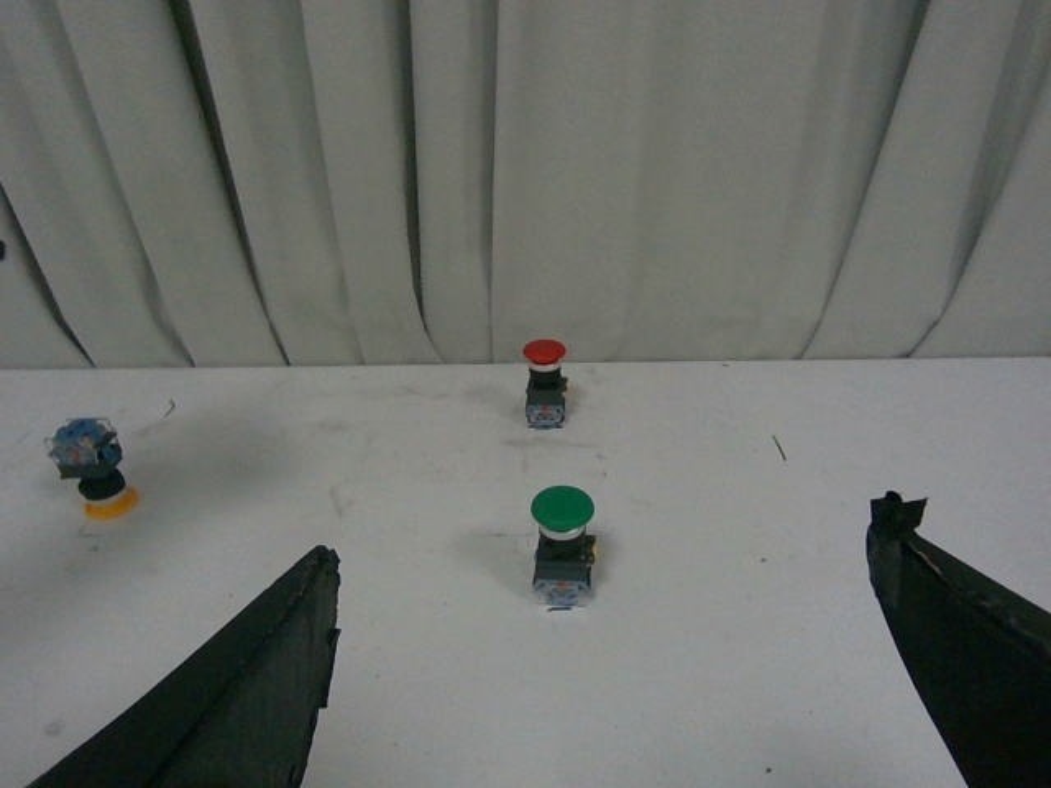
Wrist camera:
**Question:** If pixel size alone were used to judge real size, would that method overestimate or underestimate the red-capped button at (542, 352) relative to the green button at (560, 509)?
**Answer:** underestimate

**Question:** If the image is covered over from the bottom upward, is the red-capped button at (542, 352) hidden before the green button at (560, 509)?
**Answer:** no

**Question:** If an editor dragged the two together until they overlapped, respecting occlusion by depth, which of the red-capped button at (542, 352) or the green button at (560, 509) would get covered?
**Answer:** the red-capped button

